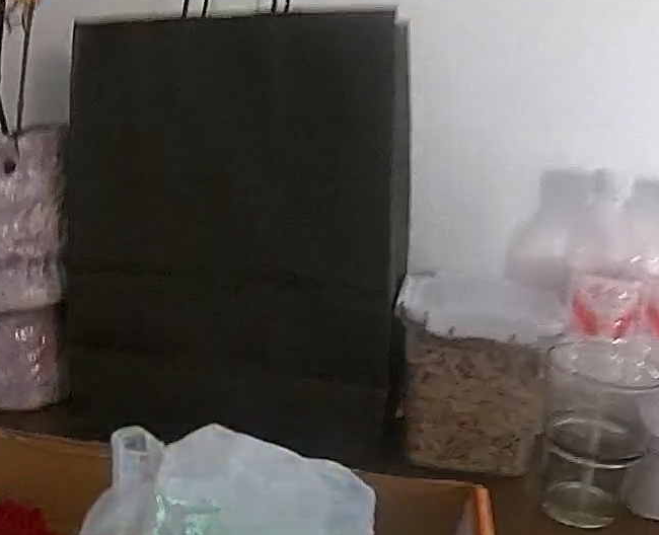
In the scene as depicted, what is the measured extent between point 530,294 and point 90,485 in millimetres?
353

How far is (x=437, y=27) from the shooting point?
0.581 meters

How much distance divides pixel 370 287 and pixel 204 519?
15.83 inches

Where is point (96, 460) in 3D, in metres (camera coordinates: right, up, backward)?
(-0.132, -0.108, -0.405)

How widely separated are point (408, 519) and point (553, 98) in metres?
0.355

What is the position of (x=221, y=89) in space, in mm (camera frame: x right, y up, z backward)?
(-73, 128, -524)

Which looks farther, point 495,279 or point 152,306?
point 495,279

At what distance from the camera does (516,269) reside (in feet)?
1.981

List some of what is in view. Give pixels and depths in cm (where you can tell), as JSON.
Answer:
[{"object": "glass", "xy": [594, 450]}, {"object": "grain jar", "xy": [470, 392], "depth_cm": 52.2}]

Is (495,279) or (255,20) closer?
(255,20)

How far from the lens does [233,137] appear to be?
52.6 centimetres

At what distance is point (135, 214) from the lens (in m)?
0.550

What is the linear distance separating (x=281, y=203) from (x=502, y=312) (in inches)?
6.64

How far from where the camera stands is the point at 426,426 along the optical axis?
53.5 centimetres

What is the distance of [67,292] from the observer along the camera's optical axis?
1.869 ft

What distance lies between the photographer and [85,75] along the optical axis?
539 mm

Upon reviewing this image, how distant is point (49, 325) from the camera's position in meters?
0.609
